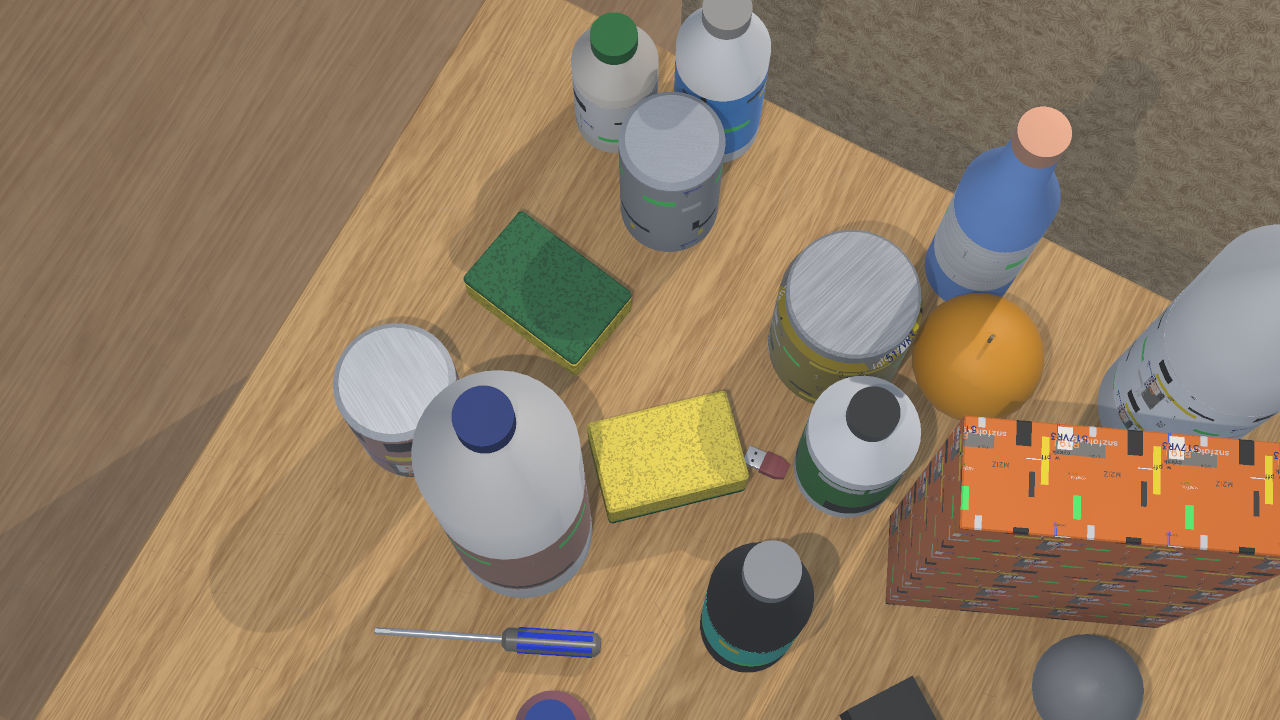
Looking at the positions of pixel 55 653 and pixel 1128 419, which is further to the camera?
pixel 55 653

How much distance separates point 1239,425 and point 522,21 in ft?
1.822

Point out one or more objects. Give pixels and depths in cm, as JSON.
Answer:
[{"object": "can", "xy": [390, 389], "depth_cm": 105.1}, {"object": "sponge", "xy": [548, 293], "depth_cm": 114.6}]

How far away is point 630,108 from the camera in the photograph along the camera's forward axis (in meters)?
1.141

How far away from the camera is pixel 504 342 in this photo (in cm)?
117.3

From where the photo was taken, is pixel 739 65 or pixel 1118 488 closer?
pixel 1118 488

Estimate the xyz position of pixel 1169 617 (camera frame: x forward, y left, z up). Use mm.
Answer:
(1074, -324, -157)

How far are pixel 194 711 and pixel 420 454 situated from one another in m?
0.316

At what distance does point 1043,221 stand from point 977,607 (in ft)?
0.811

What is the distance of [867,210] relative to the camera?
3.931 feet

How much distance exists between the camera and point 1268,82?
147.8 centimetres

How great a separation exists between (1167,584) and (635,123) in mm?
415

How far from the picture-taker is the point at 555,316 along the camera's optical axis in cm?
114.2

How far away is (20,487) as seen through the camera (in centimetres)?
204.3

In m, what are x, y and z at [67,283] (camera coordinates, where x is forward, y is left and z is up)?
(2.110, 0.687, 0.092)

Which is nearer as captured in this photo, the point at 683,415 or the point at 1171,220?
the point at 683,415

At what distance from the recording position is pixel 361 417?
1.046 meters

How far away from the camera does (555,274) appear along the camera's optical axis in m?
1.150
